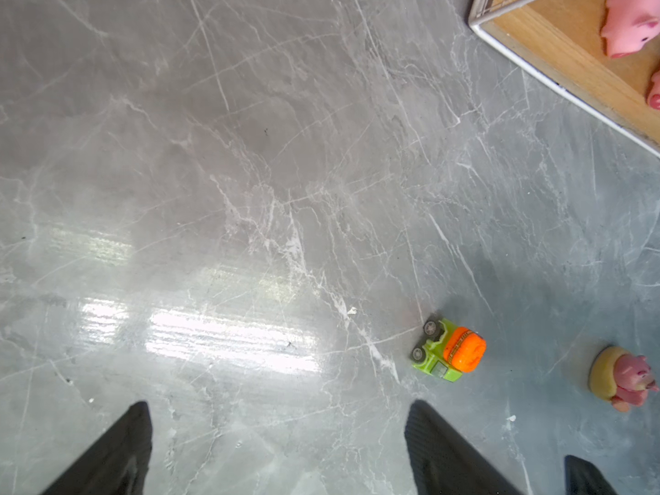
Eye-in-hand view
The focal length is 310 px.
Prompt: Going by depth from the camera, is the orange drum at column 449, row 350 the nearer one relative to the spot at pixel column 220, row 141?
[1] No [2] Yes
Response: [1]

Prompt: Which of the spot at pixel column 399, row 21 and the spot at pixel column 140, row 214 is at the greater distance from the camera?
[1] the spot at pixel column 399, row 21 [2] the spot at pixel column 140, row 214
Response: [1]

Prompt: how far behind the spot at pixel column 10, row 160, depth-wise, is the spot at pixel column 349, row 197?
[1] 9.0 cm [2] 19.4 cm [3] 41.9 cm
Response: [1]

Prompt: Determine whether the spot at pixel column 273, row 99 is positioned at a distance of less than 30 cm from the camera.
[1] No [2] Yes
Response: [2]

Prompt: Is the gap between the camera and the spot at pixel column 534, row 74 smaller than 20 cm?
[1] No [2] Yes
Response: [1]

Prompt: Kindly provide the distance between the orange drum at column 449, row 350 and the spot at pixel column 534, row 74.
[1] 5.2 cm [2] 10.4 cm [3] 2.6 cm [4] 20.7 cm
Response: [4]

